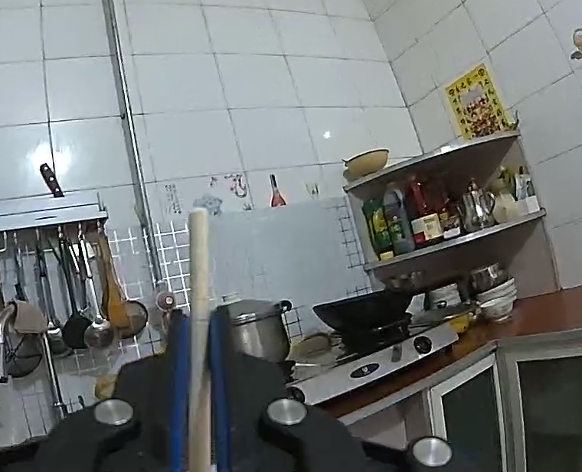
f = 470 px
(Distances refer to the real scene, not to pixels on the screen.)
What is the Euclidean distance between point [227, 420] and point [347, 108]?

Between point [227, 420] and point [347, 108], the distance is 2.01 m.

How far back from the lens is point [227, 420]?

The z-distance from the camera to point [227, 420] is 0.08 m.

What depth would a depth sensor at the camera report for point [347, 108]?

The camera sees point [347, 108] at a depth of 1.98 m.

Point [273, 189] — depth?

Along the camera's viewing axis, point [273, 189] is 1.70 m out.

How much more remote from the camera is point [152, 255] than point [243, 373]?

Taking point [243, 373] as the reference, point [152, 255] is farther away by 1.29 m.

Where along the depth axis is point [273, 459], counting from the camera?

The distance between the lens and point [273, 459] is 0.07 m.

Camera distance of point [491, 358]?

The estimated depth of point [491, 358] from the camera is 1.25 m.

Kindly provide the distance between point [273, 189] and point [152, 255].

As the crow flies, point [273, 189] to point [152, 255] is 0.53 m.

